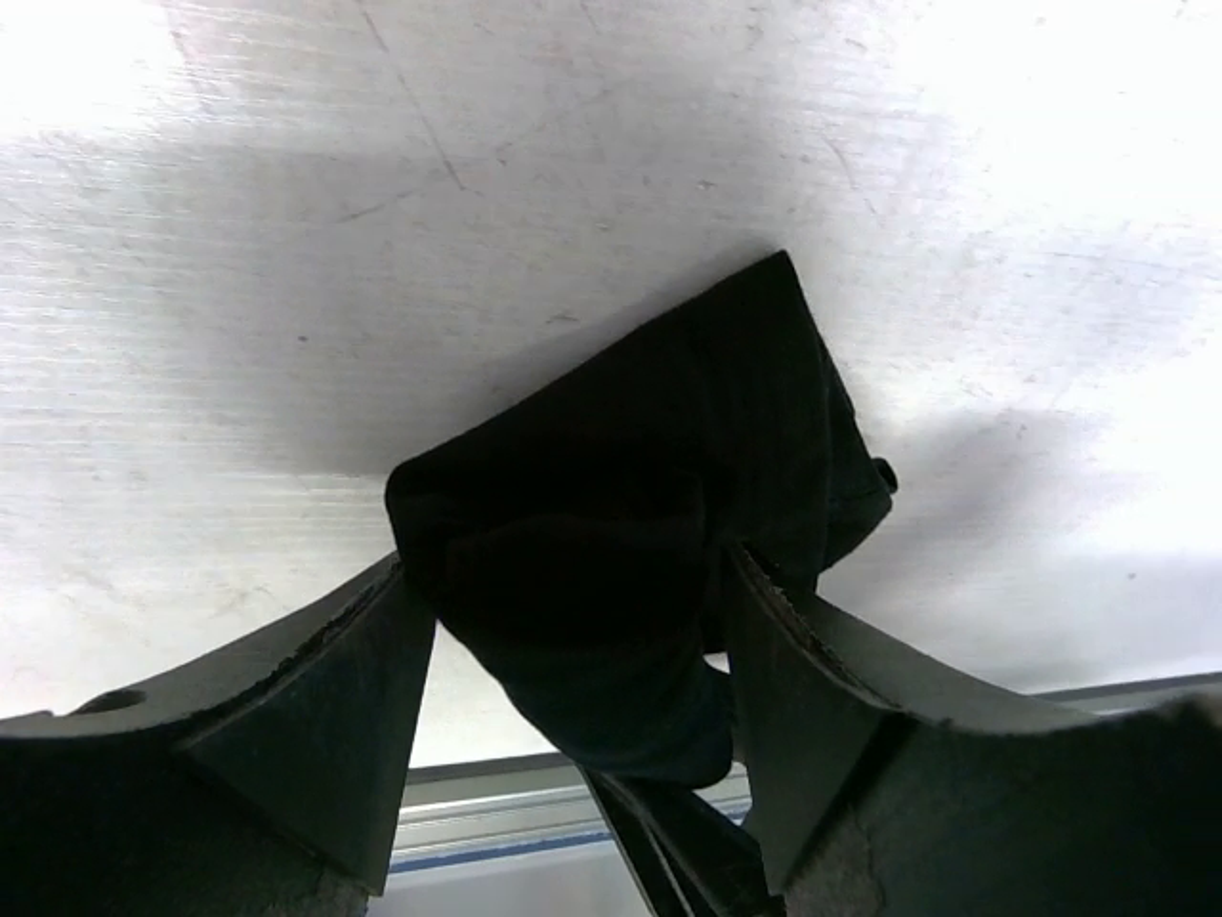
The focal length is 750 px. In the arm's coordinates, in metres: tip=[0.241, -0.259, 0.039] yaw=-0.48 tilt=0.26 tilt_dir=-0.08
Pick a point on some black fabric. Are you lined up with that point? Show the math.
Black fabric: pixel (566, 530)
Spot straight below the gripper: (581, 553)
Gap right in the image ≈ -0.003 m
Gap up in the image ≈ 0.013 m
Image right, in the arm's axes = (cos(yaw), sin(yaw)) = (cos(-0.48), sin(-0.48)) = (0.887, -0.462)
Image up, in the arm's axes = (-sin(yaw), cos(yaw)) = (0.462, 0.887)
Move = gap right × image right + gap up × image up = -0.003 × (0.887, -0.462) + 0.013 × (0.462, 0.887) = (0.003, 0.013) m
New position = tip + move = (0.241, -0.259) + (0.003, 0.013) = (0.244, -0.246) m
Length of the move = √(0.003² + 0.013²) = 0.013 m
Lined up (within 0.02 m)? 0.013 < 0.02, so yes
